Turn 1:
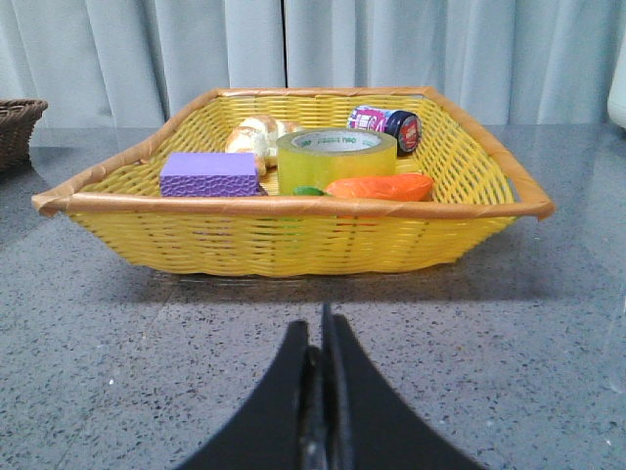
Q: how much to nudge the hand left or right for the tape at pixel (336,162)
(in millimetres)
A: Right 16 mm.
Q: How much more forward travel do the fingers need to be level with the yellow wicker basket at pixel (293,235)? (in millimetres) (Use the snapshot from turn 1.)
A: About 161 mm.
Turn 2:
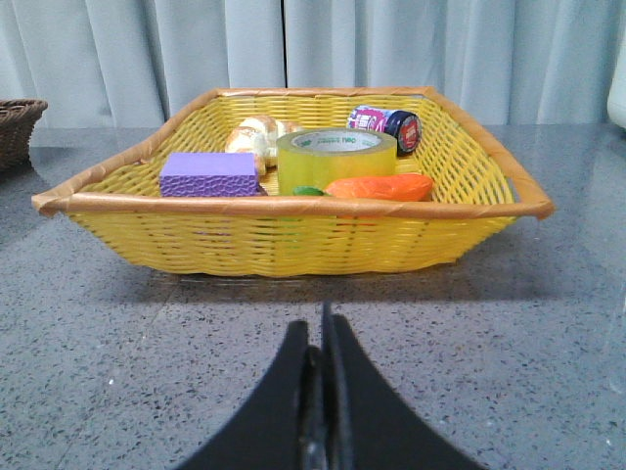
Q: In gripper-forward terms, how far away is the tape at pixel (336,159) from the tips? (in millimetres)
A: About 287 mm.
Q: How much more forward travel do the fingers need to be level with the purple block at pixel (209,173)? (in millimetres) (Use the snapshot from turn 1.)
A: About 200 mm.
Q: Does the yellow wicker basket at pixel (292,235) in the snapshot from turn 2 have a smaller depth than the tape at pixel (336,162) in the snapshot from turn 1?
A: Yes.
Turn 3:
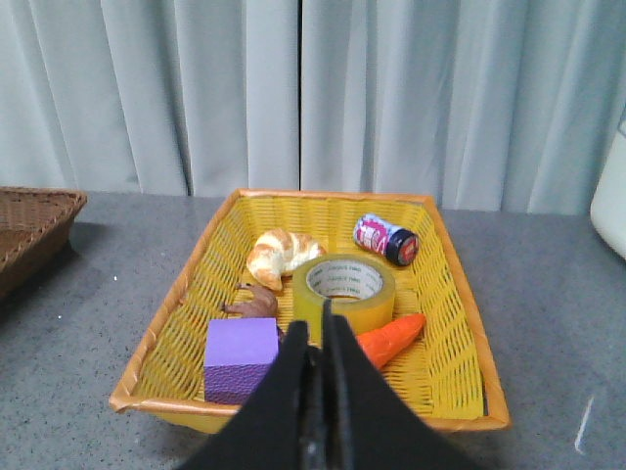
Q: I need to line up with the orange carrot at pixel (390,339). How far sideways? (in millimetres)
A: Right 72 mm.
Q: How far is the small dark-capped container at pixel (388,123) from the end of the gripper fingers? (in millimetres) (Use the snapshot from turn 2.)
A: About 449 mm.
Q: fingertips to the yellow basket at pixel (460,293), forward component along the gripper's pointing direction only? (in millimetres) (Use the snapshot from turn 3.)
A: About 323 mm.
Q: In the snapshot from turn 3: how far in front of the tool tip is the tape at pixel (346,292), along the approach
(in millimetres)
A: About 400 mm.
